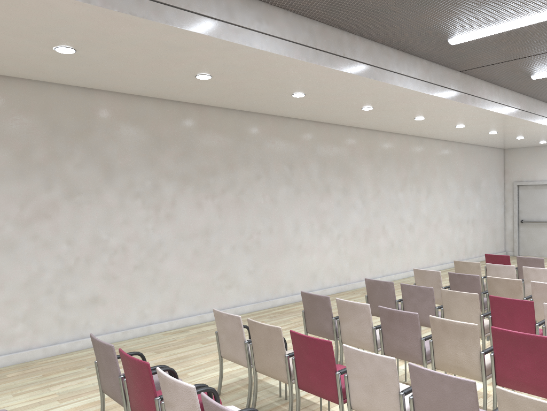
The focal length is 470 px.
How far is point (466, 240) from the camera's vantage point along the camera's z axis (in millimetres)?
13808

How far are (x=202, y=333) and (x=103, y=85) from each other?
12.3 ft

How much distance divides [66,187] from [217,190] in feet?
7.94

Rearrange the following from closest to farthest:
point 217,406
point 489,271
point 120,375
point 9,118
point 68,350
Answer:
point 217,406 → point 120,375 → point 9,118 → point 68,350 → point 489,271

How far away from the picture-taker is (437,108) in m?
8.24

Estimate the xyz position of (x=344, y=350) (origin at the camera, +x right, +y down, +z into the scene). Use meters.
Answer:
(0.52, 1.06, 3.49)

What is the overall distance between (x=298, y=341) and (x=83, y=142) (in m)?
4.25

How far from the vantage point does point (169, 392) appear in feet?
9.69

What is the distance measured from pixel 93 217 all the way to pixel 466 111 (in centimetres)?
660

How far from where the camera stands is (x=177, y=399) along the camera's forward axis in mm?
2888

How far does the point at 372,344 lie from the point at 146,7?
384cm

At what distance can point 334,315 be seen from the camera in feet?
26.1

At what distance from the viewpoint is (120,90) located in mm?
6572

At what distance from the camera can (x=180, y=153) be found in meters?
7.40

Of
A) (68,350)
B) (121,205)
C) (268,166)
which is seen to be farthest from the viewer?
(268,166)

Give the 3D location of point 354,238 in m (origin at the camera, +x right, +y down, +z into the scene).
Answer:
(1.76, 0.72, 10.31)

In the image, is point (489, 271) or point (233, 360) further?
point (489, 271)

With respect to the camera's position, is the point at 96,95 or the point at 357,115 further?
the point at 357,115

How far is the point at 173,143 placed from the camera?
7.31m

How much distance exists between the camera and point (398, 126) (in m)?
10.2

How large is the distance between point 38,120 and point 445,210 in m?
10.4

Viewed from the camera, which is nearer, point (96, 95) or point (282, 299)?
point (96, 95)

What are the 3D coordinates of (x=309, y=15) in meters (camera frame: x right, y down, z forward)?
(0.40, -2.12, 5.27)
